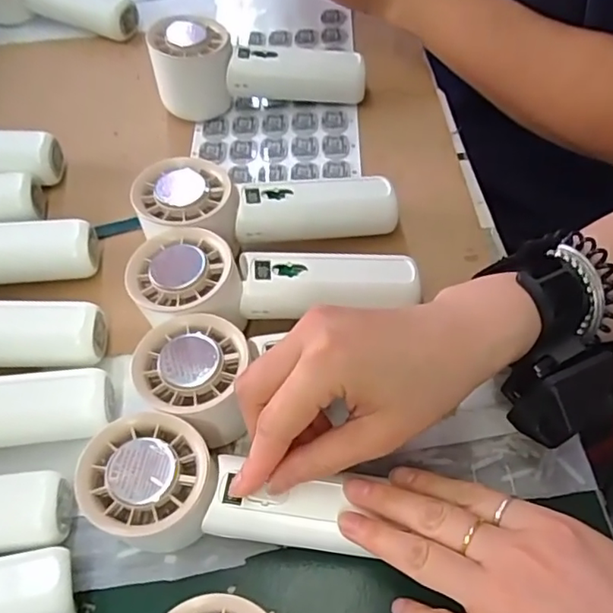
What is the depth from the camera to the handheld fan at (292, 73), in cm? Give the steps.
Edges: (152, 68), (365, 68)
Real size across the line of sight ≈ 16.3 cm
Apparent size = 365 − 152 = 213 px
Focal length ≈ 570 px
Depth = focal length × real size / apparent size = 570 × 16.3 / 213 = 43.6 cm
